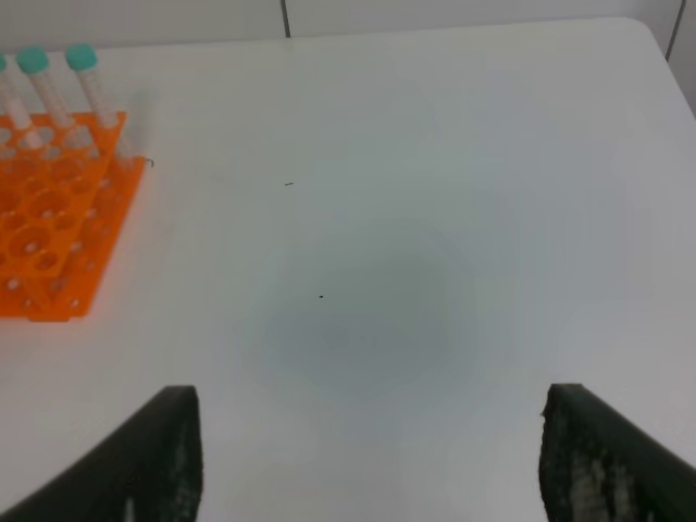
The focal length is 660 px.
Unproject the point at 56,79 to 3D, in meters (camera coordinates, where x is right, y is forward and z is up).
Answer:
(-0.287, 0.653, 0.178)

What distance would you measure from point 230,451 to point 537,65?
44.5 centimetres

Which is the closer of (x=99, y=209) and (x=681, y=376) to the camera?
(x=681, y=376)

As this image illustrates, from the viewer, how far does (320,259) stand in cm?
48.3

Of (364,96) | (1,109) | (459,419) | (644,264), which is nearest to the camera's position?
(459,419)

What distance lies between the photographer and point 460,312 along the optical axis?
17.45 inches

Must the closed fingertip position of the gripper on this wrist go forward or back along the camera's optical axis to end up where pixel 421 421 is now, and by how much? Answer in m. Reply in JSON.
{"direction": "forward", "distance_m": 0.274}

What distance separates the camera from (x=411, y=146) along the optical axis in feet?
1.83

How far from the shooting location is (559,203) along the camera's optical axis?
50.1 cm

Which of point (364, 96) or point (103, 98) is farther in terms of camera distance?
point (364, 96)

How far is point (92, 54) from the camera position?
0.47 m

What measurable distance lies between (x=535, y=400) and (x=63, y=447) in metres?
0.34

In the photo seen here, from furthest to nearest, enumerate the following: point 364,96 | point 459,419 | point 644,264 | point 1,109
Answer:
point 364,96 > point 1,109 > point 644,264 > point 459,419

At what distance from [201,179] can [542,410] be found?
1.057 feet

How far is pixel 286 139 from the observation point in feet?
1.88

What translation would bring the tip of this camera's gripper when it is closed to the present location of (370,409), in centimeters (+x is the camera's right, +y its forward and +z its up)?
(0.9, 28.1, -5.9)

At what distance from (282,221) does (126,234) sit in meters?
0.12

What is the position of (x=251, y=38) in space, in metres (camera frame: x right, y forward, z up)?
(-0.102, 0.687, 0.231)

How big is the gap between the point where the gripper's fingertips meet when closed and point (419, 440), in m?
0.28

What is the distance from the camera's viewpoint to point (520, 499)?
361 millimetres

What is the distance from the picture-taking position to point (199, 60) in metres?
0.67

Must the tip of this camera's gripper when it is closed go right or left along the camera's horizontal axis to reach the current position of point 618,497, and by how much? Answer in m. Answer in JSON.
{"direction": "right", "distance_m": 0.040}

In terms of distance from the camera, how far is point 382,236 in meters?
0.49

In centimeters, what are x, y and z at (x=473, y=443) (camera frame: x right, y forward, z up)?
(7.1, 38.3, -10.4)

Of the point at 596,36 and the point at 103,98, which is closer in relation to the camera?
the point at 103,98

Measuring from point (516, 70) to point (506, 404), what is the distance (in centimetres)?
34.8

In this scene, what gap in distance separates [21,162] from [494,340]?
0.37 metres
